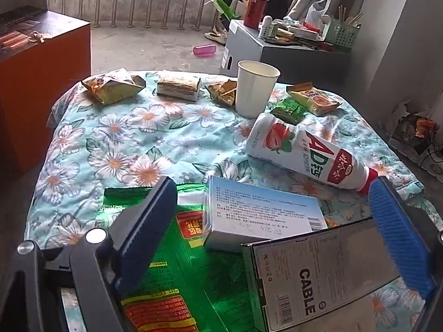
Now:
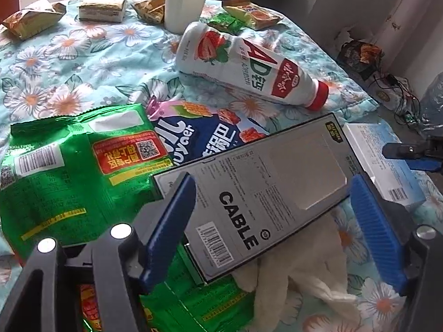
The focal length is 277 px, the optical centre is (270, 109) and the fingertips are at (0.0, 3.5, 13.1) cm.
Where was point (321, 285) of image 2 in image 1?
out of view
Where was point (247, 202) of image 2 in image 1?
[319, 278]
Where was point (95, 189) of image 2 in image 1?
[175, 248]
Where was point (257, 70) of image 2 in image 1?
[316, 159]
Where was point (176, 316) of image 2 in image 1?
out of view
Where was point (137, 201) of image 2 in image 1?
[211, 262]
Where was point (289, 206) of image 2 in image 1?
[347, 285]
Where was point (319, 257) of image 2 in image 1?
[353, 319]
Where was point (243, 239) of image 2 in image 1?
[306, 307]
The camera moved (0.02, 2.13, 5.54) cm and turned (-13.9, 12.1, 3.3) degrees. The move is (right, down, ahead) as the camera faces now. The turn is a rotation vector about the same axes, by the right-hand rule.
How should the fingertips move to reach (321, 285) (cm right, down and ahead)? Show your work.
Same point in image 1: out of view, so can't triangulate
Estimated depth ≈ 18.9 cm
Right of the camera ≈ 4.2 cm
Down from the camera ≈ 14.3 cm
From the fingertips = (right, down, depth) - fingertips = (4.2, 14.3, 18.9) - (0.0, 3.5, 13.1) = (4.2, 10.8, 5.8) cm
Between the fingers? no
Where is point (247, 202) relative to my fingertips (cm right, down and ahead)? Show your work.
Same point in image 1: (319, 278)
Lens distortion: too large to triangulate
Estimated depth ≈ 18.5 cm
Right of the camera ≈ -1.6 cm
Down from the camera ≈ 6.4 cm
From the fingertips = (right, down, depth) - fingertips = (-1.6, 6.4, 18.5) - (0.0, 3.5, 13.1) = (-1.6, 2.9, 5.4) cm
Between the fingers? no
